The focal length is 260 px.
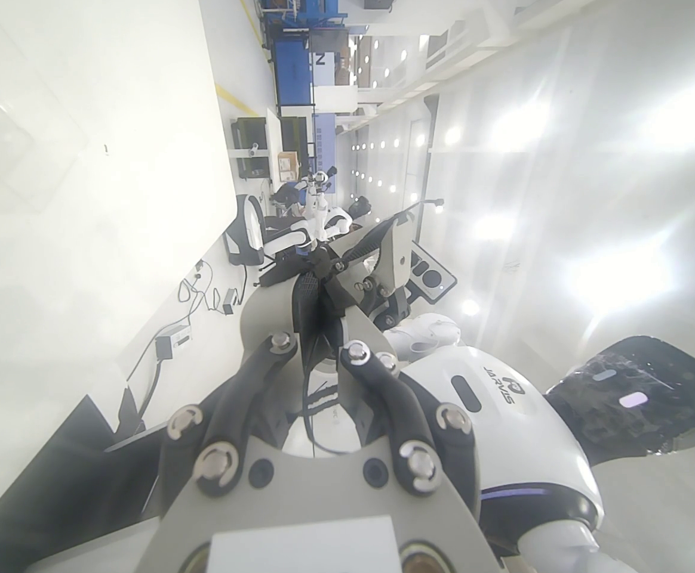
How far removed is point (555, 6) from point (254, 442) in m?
5.710

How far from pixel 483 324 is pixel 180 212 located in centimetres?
472.6

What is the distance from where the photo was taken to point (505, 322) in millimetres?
4074

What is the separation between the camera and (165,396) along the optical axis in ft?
4.803

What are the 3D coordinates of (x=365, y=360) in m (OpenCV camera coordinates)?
(0.006, 0.026, 0.094)

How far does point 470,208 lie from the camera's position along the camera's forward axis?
4704mm

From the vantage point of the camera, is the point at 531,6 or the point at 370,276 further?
the point at 531,6

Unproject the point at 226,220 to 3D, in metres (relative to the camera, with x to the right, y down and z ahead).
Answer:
(-0.342, -0.186, 0.715)

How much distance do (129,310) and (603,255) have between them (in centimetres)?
405.9

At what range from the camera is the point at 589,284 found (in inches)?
124.26

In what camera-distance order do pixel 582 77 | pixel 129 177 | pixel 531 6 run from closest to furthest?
1. pixel 129 177
2. pixel 582 77
3. pixel 531 6

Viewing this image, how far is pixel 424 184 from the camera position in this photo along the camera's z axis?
227.57 inches

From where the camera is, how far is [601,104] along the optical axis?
10.508 ft

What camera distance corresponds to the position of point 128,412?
70.7 centimetres

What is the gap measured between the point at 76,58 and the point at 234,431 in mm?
418

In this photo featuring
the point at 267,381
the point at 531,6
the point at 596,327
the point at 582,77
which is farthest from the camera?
the point at 531,6

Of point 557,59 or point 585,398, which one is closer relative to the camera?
point 585,398

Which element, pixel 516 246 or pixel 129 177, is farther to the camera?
pixel 516 246

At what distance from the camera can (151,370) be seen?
53.36 inches

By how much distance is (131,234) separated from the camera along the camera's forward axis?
1.063 ft

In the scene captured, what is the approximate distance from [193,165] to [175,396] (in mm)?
1591

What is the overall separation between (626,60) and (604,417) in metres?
4.385

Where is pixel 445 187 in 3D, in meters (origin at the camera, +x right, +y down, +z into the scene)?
(1.832, -1.901, 5.254)
